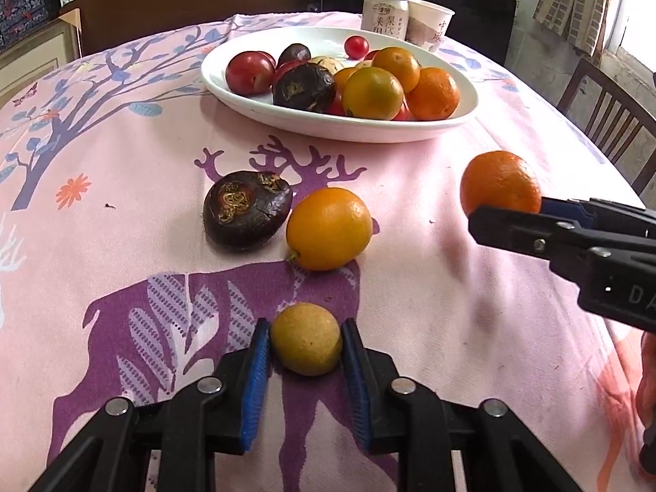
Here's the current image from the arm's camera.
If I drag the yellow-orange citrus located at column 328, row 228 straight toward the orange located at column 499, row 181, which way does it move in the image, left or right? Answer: Right
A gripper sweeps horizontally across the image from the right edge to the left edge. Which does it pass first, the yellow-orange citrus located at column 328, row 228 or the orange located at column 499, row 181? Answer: The orange
